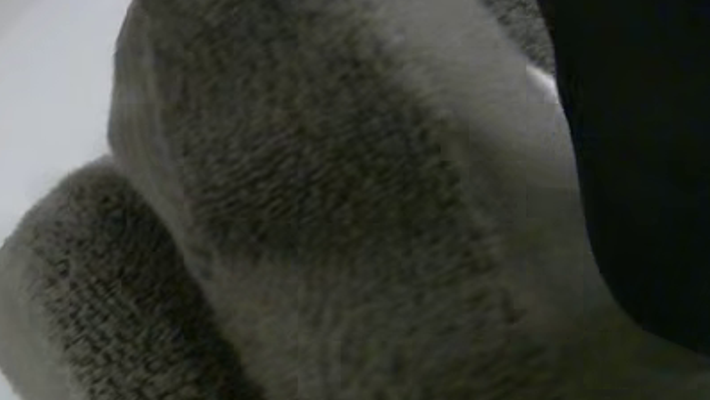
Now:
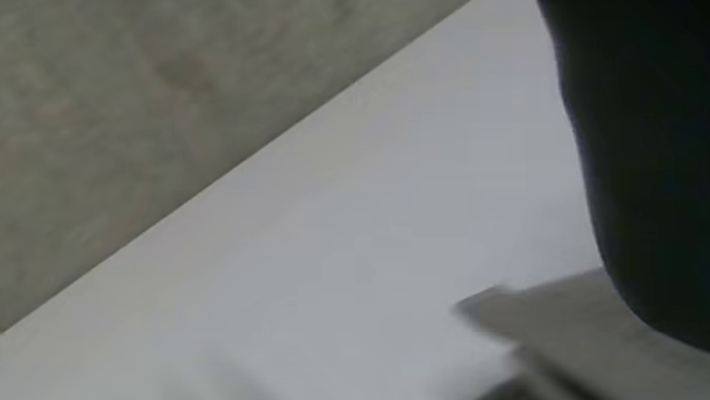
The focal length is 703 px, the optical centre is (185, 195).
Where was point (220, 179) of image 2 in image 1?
out of view
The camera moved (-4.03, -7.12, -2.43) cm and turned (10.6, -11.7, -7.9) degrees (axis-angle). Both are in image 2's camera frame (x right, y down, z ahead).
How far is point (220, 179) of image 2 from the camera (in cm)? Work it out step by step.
In image 1: out of view, so can't triangulate
Depth ≈ 67.5 cm
